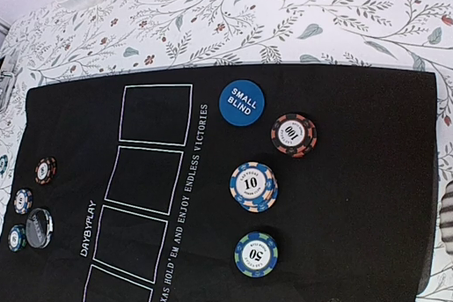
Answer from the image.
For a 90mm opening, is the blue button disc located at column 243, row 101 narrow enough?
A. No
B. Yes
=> B
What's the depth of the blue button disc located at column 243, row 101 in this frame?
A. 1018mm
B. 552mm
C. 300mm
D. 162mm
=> C
